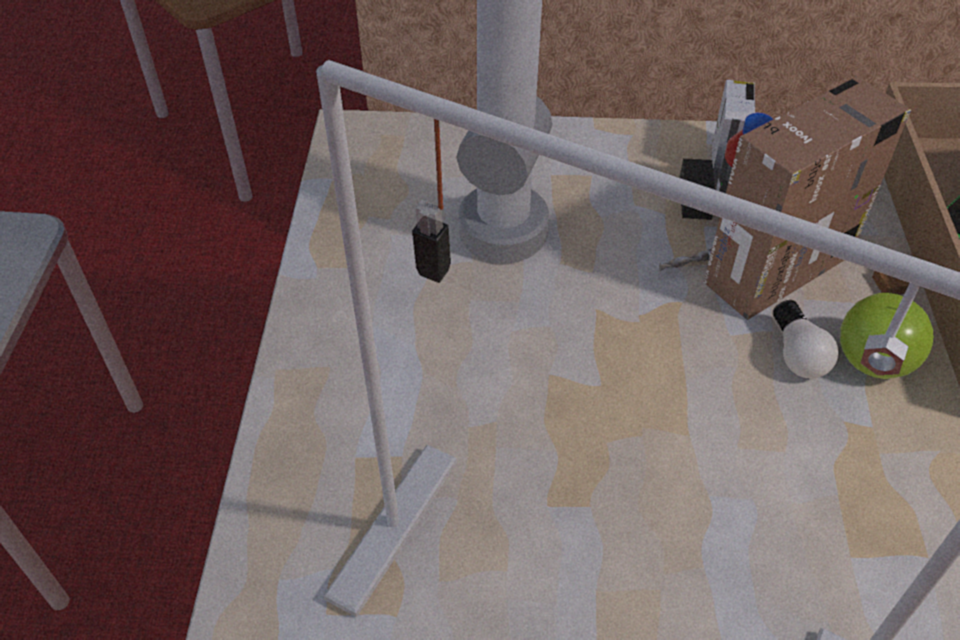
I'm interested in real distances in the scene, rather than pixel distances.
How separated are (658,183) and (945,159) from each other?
84.2cm

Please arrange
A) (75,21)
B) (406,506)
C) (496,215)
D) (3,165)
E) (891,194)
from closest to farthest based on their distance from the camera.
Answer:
1. (406,506)
2. (496,215)
3. (891,194)
4. (3,165)
5. (75,21)

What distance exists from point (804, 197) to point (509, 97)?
27.4 centimetres

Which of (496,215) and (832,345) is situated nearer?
(832,345)

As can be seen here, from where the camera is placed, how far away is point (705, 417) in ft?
2.936

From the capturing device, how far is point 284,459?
2.849 feet

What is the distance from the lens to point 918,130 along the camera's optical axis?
44.60 inches

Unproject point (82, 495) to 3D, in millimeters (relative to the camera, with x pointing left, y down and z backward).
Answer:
(681, 301, -1691)

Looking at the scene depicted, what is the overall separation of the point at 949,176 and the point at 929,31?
18.17 inches

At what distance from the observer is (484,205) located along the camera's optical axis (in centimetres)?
99.2

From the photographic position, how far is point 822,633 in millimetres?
752

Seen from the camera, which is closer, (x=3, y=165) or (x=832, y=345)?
(x=832, y=345)

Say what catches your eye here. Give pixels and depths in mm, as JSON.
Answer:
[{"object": "nut", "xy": [880, 361], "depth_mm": 425}, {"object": "box", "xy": [806, 181], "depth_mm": 847}]

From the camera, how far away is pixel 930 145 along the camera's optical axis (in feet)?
3.716

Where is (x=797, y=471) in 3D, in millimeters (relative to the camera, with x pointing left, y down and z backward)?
(-276, 132, -858)

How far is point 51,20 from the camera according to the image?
8.588ft

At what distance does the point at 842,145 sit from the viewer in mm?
847

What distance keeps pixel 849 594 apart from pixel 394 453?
1.288 ft
